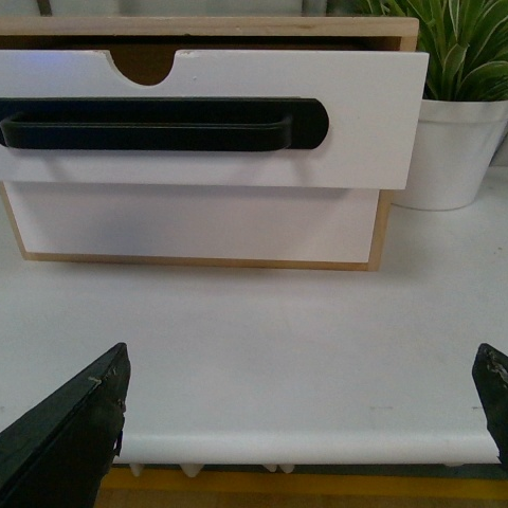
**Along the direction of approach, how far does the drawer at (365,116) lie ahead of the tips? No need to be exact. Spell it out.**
One hundred eighty-one millimetres

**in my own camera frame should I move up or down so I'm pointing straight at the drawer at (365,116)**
Up

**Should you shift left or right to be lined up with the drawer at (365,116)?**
Right

